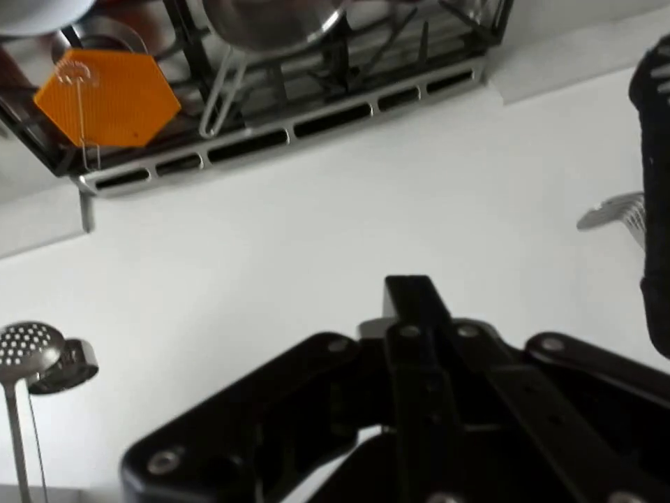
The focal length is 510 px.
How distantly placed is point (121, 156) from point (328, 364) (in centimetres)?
76.2

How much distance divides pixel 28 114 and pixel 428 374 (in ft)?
2.413

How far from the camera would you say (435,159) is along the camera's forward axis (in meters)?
0.828

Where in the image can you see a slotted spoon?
(19, 350)

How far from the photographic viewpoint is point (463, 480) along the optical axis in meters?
0.075

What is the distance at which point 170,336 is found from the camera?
73.2cm

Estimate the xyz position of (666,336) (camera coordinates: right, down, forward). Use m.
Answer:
(0.328, 0.084, 0.523)

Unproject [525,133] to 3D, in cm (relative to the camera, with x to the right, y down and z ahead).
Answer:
(30.4, -18.9, 83.7)

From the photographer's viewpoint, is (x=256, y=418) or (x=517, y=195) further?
(x=517, y=195)

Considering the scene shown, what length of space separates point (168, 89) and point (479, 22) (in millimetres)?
473

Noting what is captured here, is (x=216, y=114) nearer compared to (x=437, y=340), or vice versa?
(x=437, y=340)

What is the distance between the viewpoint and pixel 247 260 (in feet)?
2.540

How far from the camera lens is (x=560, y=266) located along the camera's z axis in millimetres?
736

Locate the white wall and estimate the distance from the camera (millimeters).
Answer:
[314, 245], 778 millimeters

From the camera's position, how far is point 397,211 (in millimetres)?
793

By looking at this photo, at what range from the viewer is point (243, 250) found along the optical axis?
2.568 ft

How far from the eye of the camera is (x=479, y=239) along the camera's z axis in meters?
0.763

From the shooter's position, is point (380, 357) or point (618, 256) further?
point (618, 256)

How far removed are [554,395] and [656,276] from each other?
1.675 ft

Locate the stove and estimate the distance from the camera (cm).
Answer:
(259, 143), 85.1 cm
